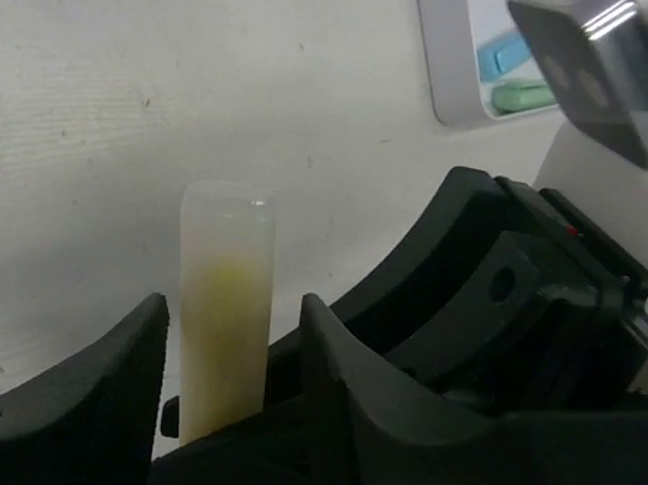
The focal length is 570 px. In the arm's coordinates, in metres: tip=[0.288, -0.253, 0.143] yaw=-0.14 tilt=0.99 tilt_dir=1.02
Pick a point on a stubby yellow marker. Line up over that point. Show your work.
Stubby yellow marker: pixel (225, 325)
Going straight down, the gripper lands at: (228, 335)
Error right in the picture ~ -0.004 m
Error up in the picture ~ 0.004 m
Picture right, in the arm's axes = (cos(yaw), sin(yaw)) = (cos(-0.14), sin(-0.14)) = (0.990, -0.140)
Picture up, in the arm's axes = (-sin(yaw), cos(yaw)) = (0.140, 0.990)
Move = error right * picture right + error up * picture up = -0.004 * (0.990, -0.140) + 0.004 * (0.140, 0.990) = (-0.003, 0.005) m
Goal = tip + move = (0.288, -0.253) + (-0.003, 0.005) = (0.285, -0.248) m
Distance to move = sqrt((-0.003)**2 + 0.005**2) = 0.006 m
Lined up to begin with (within 0.02 m)? 0.006 < 0.02, so yes
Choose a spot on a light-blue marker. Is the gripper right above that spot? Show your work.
Light-blue marker: pixel (499, 54)
Going straight down, the gripper lands at: (228, 335)
Error right in the picture ~ 0.284 m
Error up in the picture ~ 0.167 m
Picture right, in the arm's axes = (cos(yaw), sin(yaw)) = (cos(-0.14), sin(-0.14)) = (0.990, -0.140)
Picture up, in the arm's axes = (-sin(yaw), cos(yaw)) = (0.140, 0.990)
Move = error right * picture right + error up * picture up = 0.284 * (0.990, -0.140) + 0.167 * (0.140, 0.990) = (0.305, 0.126) m
Goal = tip + move = (0.288, -0.253) + (0.305, 0.126) = (0.593, -0.127) m
Distance to move = sqrt(0.305**2 + 0.126**2) = 0.330 m
Lined up (within 0.02 m)? 0.330 >= 0.02, so no
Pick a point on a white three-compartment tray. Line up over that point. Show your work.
White three-compartment tray: pixel (441, 32)
Going straight down, the gripper lands at: (228, 335)
Error right in the picture ~ 0.218 m
Error up in the picture ~ 0.167 m
Picture right, in the arm's axes = (cos(yaw), sin(yaw)) = (cos(-0.14), sin(-0.14)) = (0.990, -0.140)
Picture up, in the arm's axes = (-sin(yaw), cos(yaw)) = (0.140, 0.990)
Move = error right * picture right + error up * picture up = 0.218 * (0.990, -0.140) + 0.167 * (0.140, 0.990) = (0.239, 0.135) m
Goal = tip + move = (0.288, -0.253) + (0.239, 0.135) = (0.527, -0.118) m
Distance to move = sqrt(0.239**2 + 0.135**2) = 0.274 m
Lined up to begin with (within 0.02 m)? 0.274 >= 0.02, so no
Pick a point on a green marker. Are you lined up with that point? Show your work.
Green marker: pixel (524, 95)
Going straight down, the gripper lands at: (228, 335)
Error right in the picture ~ 0.327 m
Error up in the picture ~ 0.147 m
Picture right, in the arm's axes = (cos(yaw), sin(yaw)) = (cos(-0.14), sin(-0.14)) = (0.990, -0.140)
Picture up, in the arm's axes = (-sin(yaw), cos(yaw)) = (0.140, 0.990)
Move = error right * picture right + error up * picture up = 0.327 * (0.990, -0.140) + 0.147 * (0.140, 0.990) = (0.344, 0.100) m
Goal = tip + move = (0.288, -0.253) + (0.344, 0.100) = (0.632, -0.153) m
Distance to move = sqrt(0.344**2 + 0.100**2) = 0.358 m
Lined up (within 0.02 m)? 0.358 >= 0.02, so no
